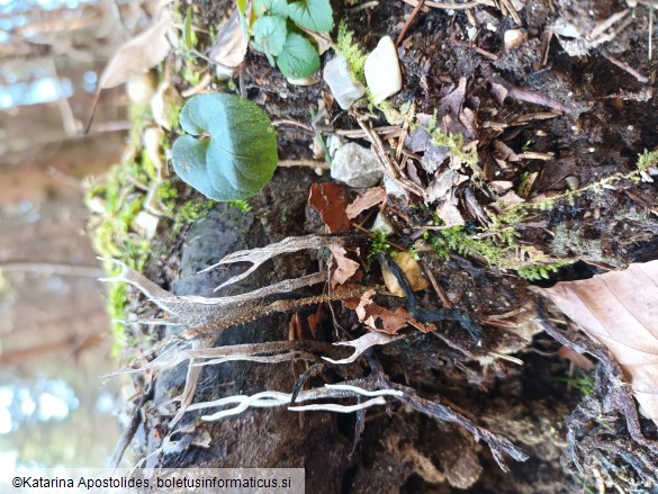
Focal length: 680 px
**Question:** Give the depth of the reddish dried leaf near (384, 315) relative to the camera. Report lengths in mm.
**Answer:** about 151 mm

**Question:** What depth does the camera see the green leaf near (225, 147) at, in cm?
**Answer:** about 15 cm

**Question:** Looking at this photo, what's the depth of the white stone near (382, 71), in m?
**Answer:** about 0.14 m

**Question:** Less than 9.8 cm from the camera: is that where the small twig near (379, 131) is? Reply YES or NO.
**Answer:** NO

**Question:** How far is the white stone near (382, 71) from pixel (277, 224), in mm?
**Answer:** about 46 mm

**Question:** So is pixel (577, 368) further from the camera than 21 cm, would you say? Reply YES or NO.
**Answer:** NO

